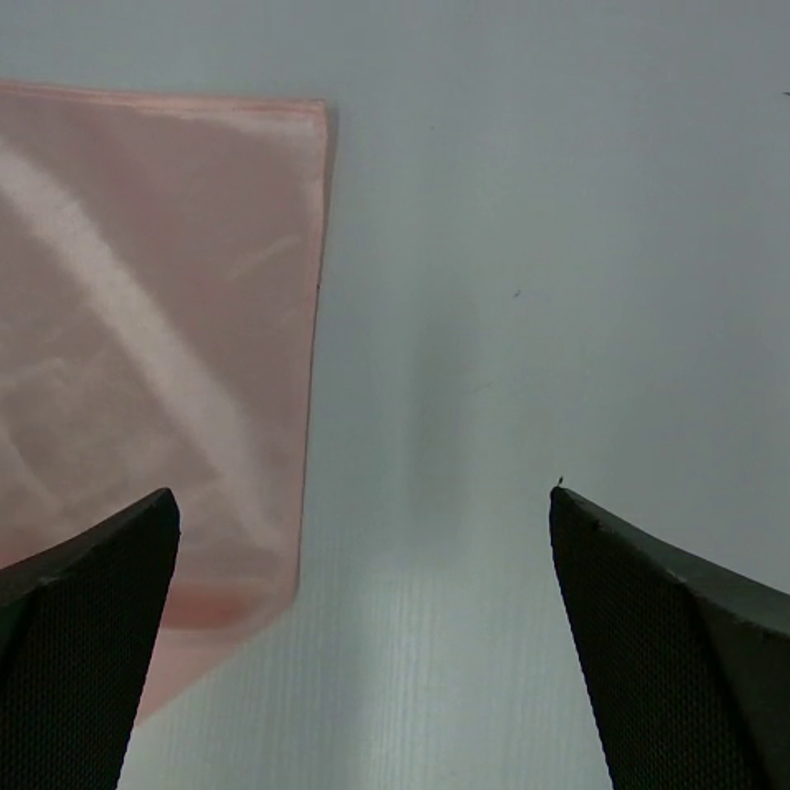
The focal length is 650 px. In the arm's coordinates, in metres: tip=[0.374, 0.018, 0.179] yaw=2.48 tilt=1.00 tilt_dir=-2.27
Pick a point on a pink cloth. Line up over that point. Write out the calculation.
Pink cloth: pixel (81, 268)
Where the gripper would land: (343, 485)
Gap right in the image ≈ -0.131 m
Gap up in the image ≈ 0.107 m
Image right, in the arm's axes = (cos(yaw), sin(yaw)) = (cos(2.48), sin(2.48)) = (-0.789, 0.614)
Image up, in the arm's axes = (-sin(yaw), cos(yaw)) = (-0.614, -0.789)
Move = gap right · image right + gap up · image up = -0.131 · (-0.789, 0.614) + 0.107 · (-0.614, -0.789) = (0.038, -0.165) m
Target = tip + move = (0.374, 0.018) + (0.038, -0.165) = (0.412, -0.147) m
Length of the move = √(0.038² + (-0.165)²) = 0.169 m
Lined up before the move (within 0.02 m)? 0.169 ≥ 0.02, so no
